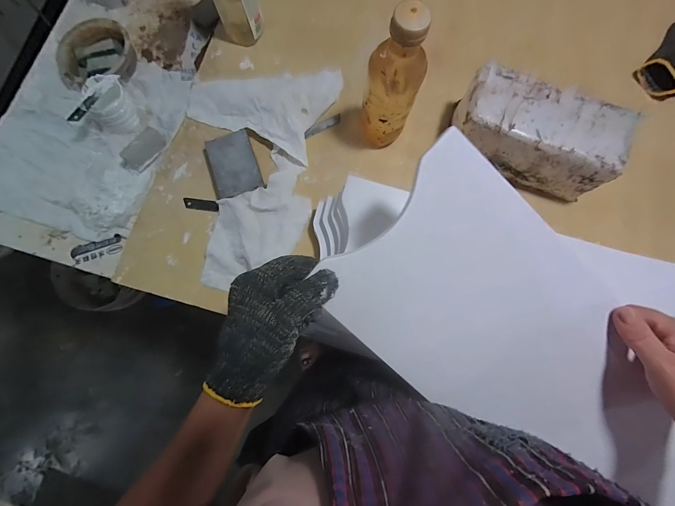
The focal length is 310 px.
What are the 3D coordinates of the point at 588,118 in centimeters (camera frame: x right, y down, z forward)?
(32.8, -17.7, 40.8)

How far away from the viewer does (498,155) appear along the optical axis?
44.5 cm

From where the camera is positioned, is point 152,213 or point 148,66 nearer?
point 152,213

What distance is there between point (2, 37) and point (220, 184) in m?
1.42

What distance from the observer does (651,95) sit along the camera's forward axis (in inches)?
20.98

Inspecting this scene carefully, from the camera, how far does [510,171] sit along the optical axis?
470mm

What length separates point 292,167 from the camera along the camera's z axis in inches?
19.36

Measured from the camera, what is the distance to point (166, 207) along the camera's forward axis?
491 millimetres

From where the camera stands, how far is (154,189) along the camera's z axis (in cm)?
49.9

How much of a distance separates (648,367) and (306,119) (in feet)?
1.65

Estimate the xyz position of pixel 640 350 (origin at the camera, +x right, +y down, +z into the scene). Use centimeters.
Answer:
(25.8, 8.3, 26.6)

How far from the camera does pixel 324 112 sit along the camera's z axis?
513 mm

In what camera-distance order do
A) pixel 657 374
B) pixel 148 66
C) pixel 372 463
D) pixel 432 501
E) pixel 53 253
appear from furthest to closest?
pixel 148 66 → pixel 53 253 → pixel 657 374 → pixel 372 463 → pixel 432 501

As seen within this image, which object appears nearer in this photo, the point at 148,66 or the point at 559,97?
the point at 559,97

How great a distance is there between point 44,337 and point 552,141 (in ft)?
5.77

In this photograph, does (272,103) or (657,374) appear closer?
(657,374)

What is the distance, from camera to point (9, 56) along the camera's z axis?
1.16 meters

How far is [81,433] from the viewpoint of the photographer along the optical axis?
4.025ft

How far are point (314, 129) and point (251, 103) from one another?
112 millimetres

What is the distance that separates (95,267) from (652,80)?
3.167ft

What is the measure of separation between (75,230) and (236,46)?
1.372ft

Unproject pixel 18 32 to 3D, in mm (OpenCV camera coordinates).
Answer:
(-1232, -854, 1179)

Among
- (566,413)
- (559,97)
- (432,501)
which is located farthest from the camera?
(559,97)
